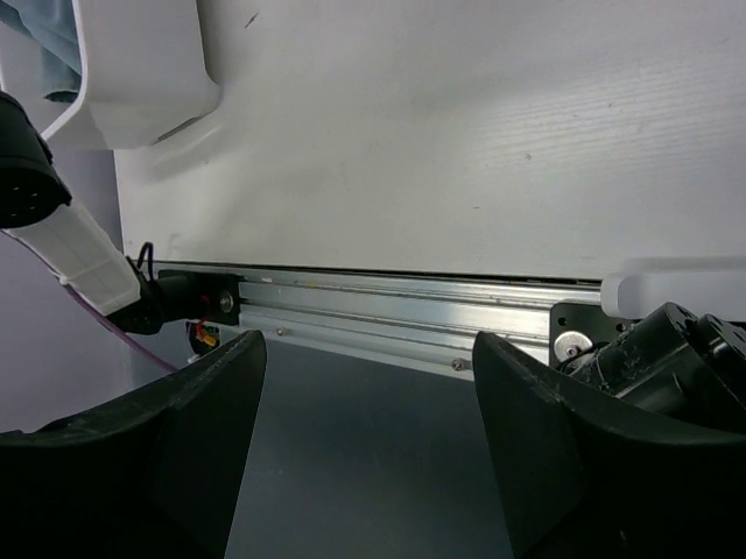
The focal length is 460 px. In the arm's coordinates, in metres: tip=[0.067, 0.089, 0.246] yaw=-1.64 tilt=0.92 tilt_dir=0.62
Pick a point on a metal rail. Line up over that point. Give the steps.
Metal rail: at (386, 303)
Going straight down, the gripper lands at: (582, 252)
Gap right in the image ≈ -0.178 m
Gap up in the image ≈ -0.069 m
Image right, in the arm's axes = (cos(yaw), sin(yaw)) = (cos(-1.64), sin(-1.64)) = (-0.069, -0.998)
Image up, in the arm's axes = (-sin(yaw), cos(yaw)) = (0.998, -0.069)
Move = gap right · image right + gap up · image up = -0.178 · (-0.069, -0.998) + (-0.069) · (0.998, -0.069) = (-0.057, 0.182) m
Goal = tip + move = (0.067, 0.089) + (-0.057, 0.182) = (0.010, 0.271) m
Distance to move = √((-0.057)² + 0.182²) = 0.191 m
Lined up already (within 0.02 m)? 0.191 ≥ 0.02, so no
